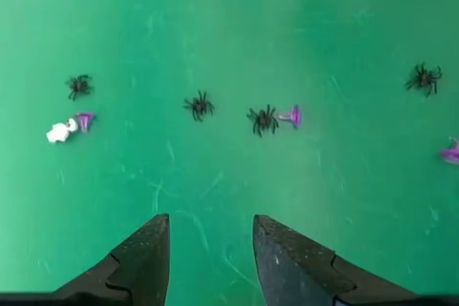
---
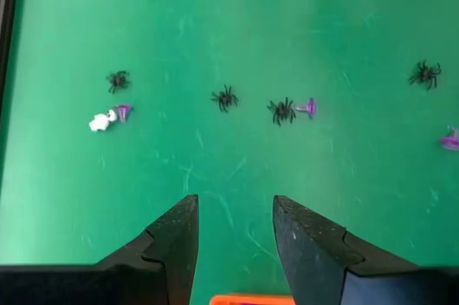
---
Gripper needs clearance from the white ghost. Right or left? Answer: Right.
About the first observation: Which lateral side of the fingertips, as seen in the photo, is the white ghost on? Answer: Left.
